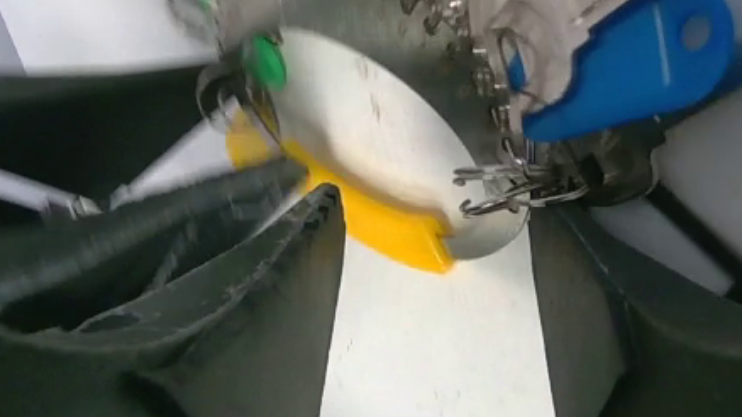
Q1. To carry something from the blue tag seen at <658, 55> over to the yellow tag seen at <410, 236>, which direction in the camera image does the arm travel, right or left?
A1. left

Q2. As a diptych made by cutting this image in two, which panel shows the blue tag seen at <658, 55>, right or left?
A2. right

Q3. Would the blue tag seen at <658, 55> need a longer hook than the yellow tag seen at <410, 236> to pull it in to the camera?
A3. no

Q4. For which would a laser rangefinder at the camera measure a longer light flight time: the yellow tag seen at <410, 236> or the blue tag seen at <658, 55>?
A4. the yellow tag

Q5. Which is nearer to bumping into the bottom border of the picture: the yellow tag seen at <410, 236> or the blue tag seen at <658, 55>?
A5. the yellow tag

